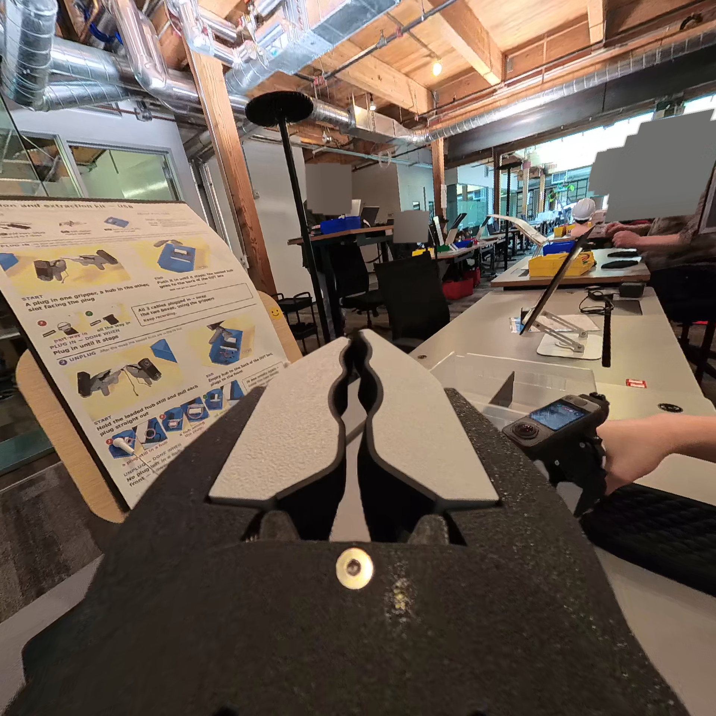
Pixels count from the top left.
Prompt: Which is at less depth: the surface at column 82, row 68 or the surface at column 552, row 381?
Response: the surface at column 552, row 381

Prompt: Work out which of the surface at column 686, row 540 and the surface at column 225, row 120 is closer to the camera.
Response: the surface at column 686, row 540

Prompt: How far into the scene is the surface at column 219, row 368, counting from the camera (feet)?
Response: 1.5 ft

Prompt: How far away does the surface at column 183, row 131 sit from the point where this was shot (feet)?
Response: 12.2 ft

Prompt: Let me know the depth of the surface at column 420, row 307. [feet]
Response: 5.6 ft

